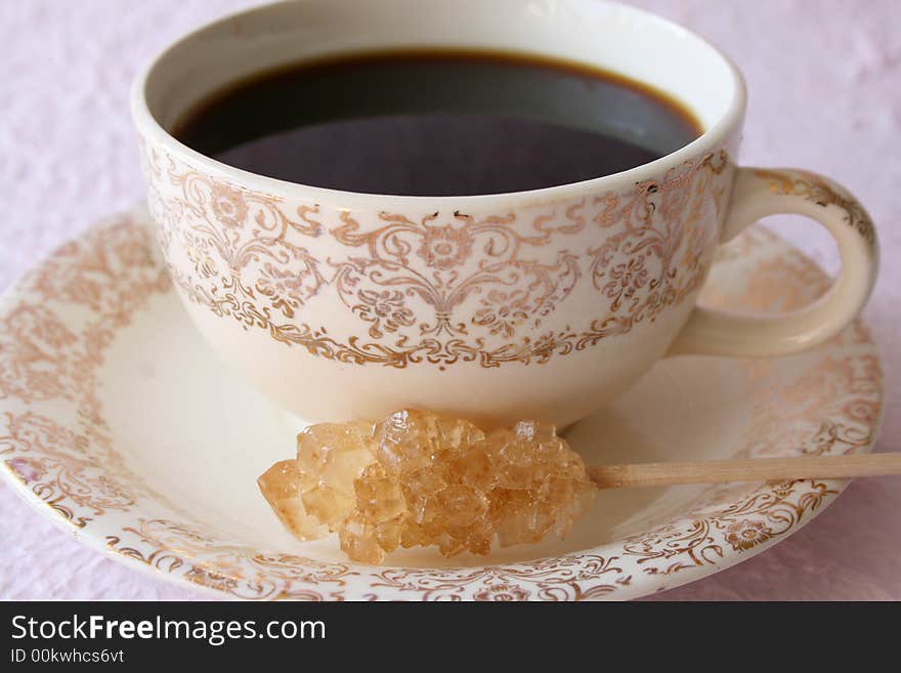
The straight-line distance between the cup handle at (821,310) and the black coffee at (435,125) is 2.6 inches.
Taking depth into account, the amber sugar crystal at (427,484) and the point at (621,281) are 1.4 inches apart.
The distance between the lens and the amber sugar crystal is 8.9 inches.
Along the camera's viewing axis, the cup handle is 10.1 inches out.
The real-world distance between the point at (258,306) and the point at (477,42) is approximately 3.0 inches.
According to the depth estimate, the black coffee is 10.6 inches from the camera.
